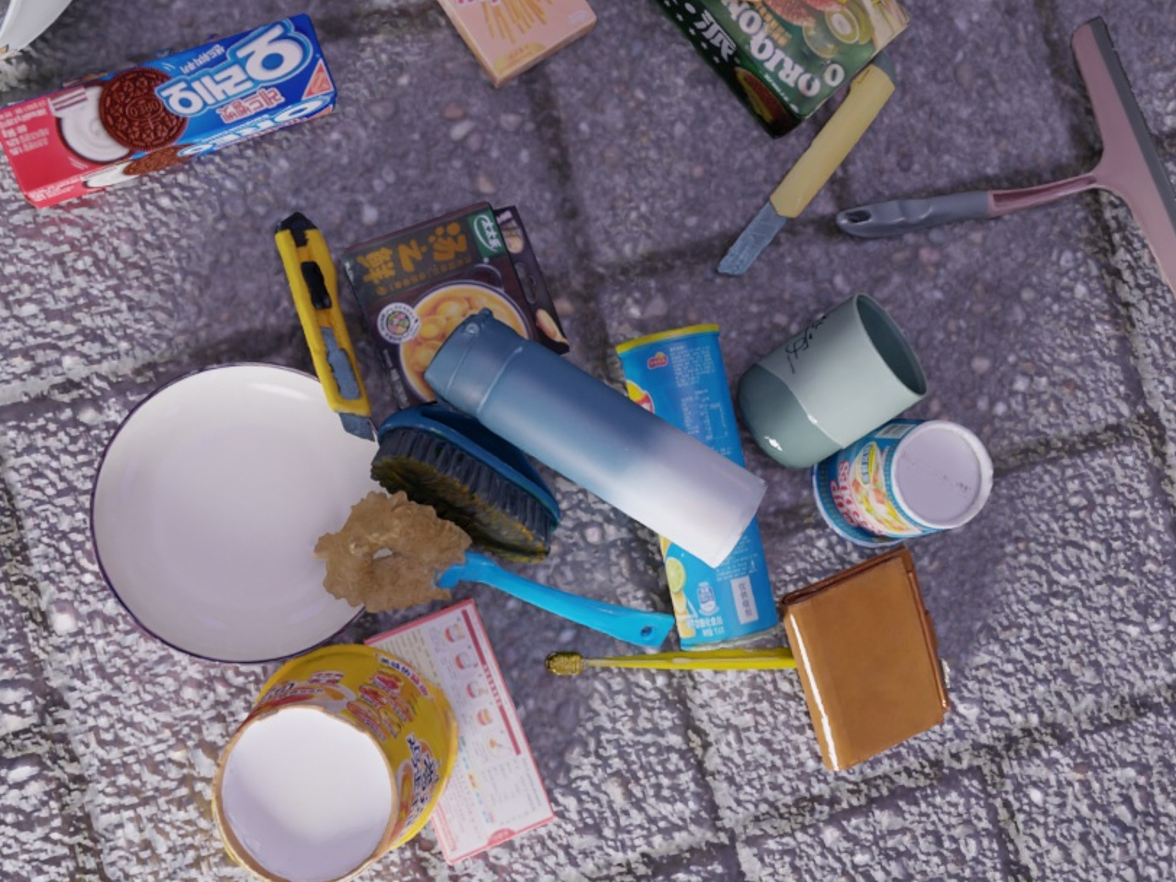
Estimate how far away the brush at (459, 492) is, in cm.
86.0
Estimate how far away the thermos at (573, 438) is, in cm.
82.8
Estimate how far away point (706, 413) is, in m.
0.860
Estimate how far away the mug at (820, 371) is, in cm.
90.4
